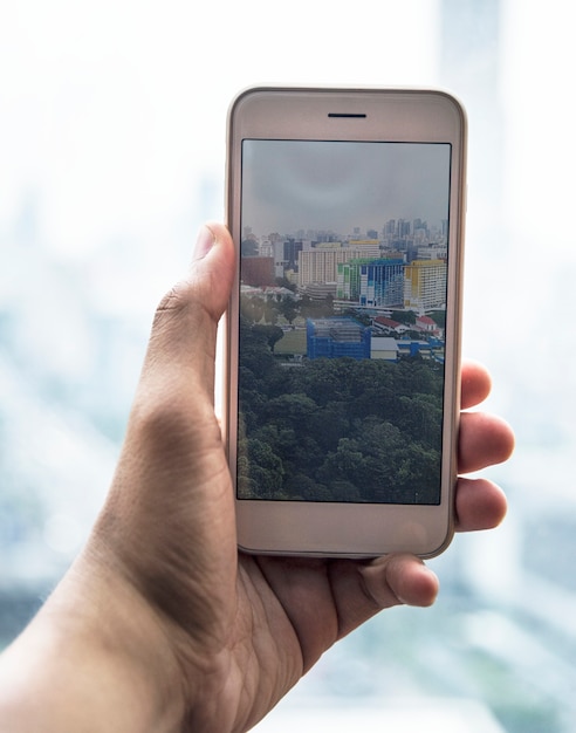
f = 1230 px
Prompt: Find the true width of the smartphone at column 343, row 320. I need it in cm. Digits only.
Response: 7.0

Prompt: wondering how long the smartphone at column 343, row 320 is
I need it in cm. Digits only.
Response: 13.9

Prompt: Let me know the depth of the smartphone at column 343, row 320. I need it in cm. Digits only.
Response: 36.9

